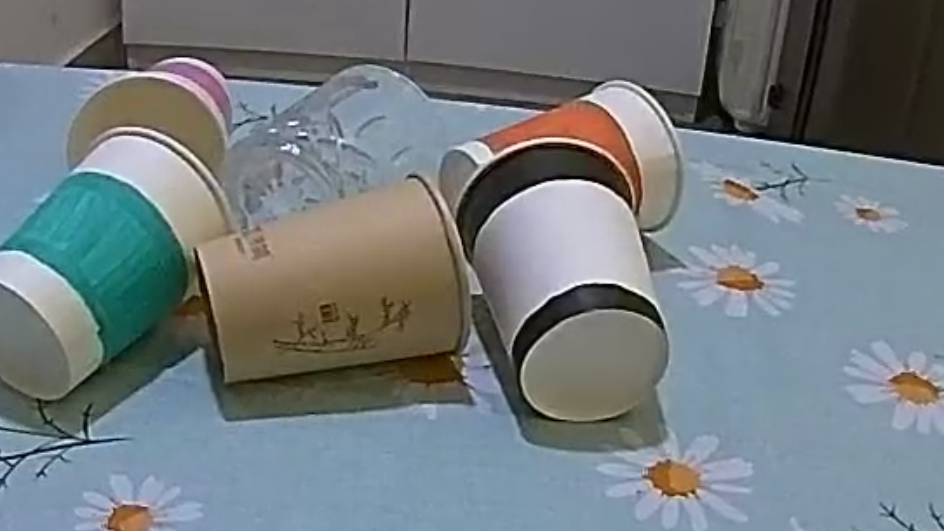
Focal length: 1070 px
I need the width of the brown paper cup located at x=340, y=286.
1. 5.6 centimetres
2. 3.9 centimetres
1.
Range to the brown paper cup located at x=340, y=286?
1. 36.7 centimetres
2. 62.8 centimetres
1.
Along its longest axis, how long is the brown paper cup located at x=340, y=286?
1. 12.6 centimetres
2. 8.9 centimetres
2.
